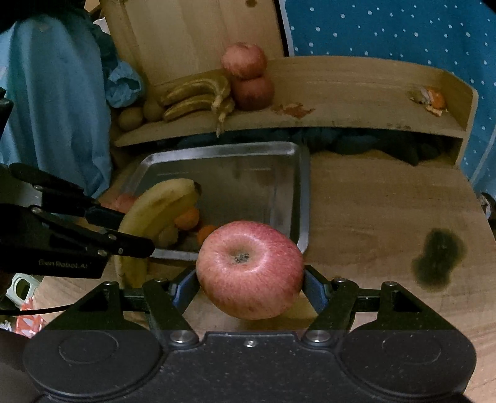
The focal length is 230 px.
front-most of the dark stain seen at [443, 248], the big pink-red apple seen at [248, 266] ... the big pink-red apple
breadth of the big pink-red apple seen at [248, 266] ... 6 cm
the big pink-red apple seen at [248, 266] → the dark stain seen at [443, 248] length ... 23 cm
